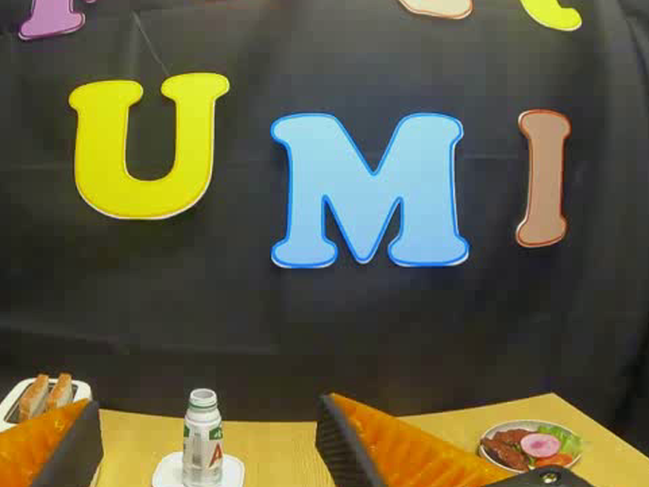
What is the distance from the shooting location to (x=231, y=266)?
1.742 feet

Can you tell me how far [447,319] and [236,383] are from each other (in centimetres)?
29.2

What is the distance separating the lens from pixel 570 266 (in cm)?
58.1

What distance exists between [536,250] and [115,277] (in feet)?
1.862

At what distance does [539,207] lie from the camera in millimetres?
560

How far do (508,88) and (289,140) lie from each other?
0.322 m

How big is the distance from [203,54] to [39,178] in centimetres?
28.8

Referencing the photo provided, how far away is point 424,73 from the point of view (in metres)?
0.533

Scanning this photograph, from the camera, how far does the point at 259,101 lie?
1.690 feet

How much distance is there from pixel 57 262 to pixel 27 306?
0.092 m

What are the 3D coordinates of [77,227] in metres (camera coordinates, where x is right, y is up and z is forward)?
(-0.314, 0.023, 0.503)

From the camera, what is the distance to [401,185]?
53.8 centimetres

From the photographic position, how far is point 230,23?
19.65 inches

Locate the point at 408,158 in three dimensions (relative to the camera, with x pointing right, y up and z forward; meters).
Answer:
(0.107, 0.118, 0.536)

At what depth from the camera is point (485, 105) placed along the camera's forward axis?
54.6 centimetres

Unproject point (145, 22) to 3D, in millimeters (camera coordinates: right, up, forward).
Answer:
(-222, 342, 486)

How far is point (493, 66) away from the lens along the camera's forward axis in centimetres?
54.2

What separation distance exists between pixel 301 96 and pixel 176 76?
0.531 feet
